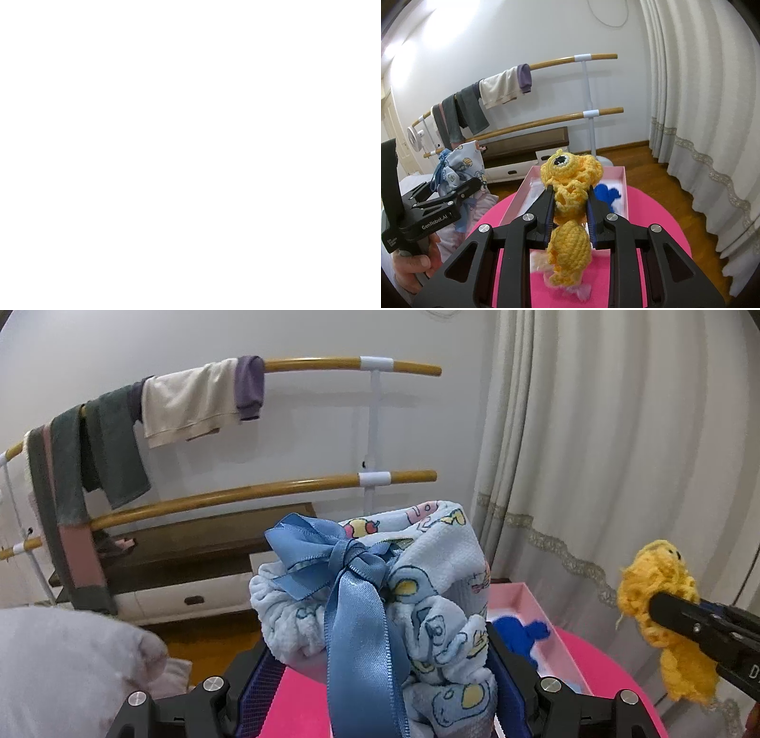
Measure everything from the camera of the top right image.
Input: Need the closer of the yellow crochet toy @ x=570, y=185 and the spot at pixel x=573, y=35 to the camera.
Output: the yellow crochet toy @ x=570, y=185
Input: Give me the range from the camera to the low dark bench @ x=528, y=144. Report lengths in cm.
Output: 133.2cm
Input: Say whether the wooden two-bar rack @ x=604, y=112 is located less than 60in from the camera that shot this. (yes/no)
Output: yes
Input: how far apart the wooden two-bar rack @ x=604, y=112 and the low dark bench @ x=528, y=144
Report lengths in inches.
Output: 29.0in
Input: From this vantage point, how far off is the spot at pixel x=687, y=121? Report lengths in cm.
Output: 84.1cm
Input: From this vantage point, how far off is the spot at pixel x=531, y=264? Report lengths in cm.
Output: 19.7cm
